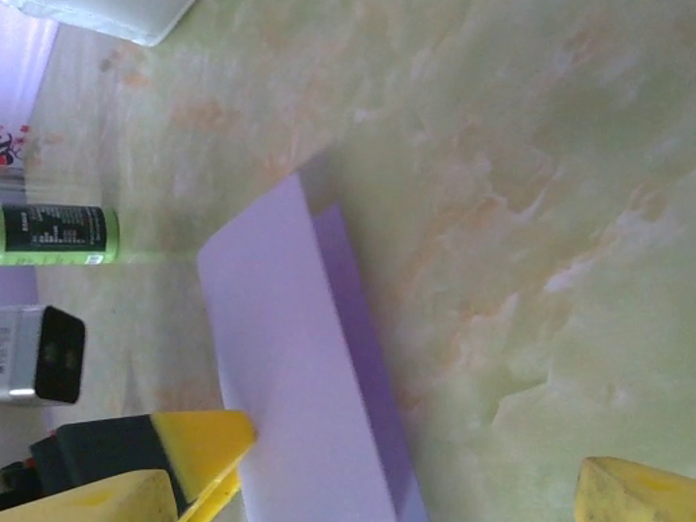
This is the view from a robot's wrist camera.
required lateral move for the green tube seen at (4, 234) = left
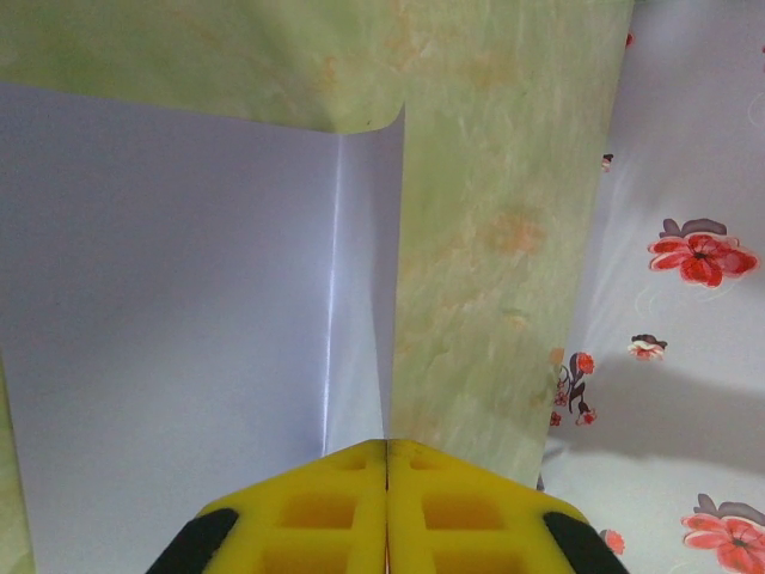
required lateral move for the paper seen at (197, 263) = left
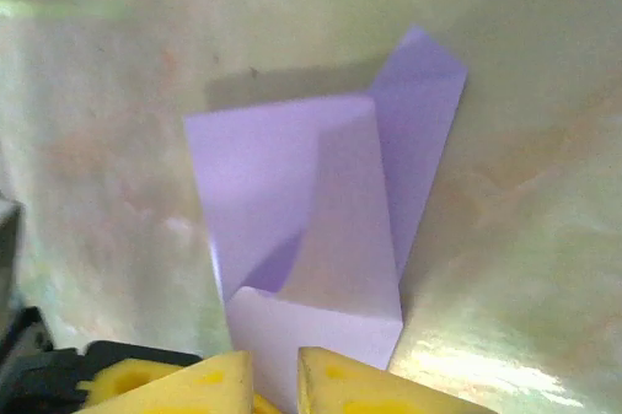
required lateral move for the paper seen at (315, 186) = right
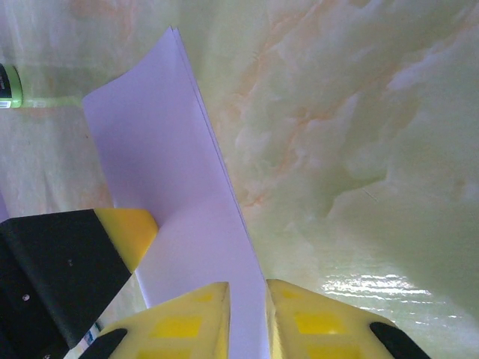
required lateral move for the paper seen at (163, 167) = left
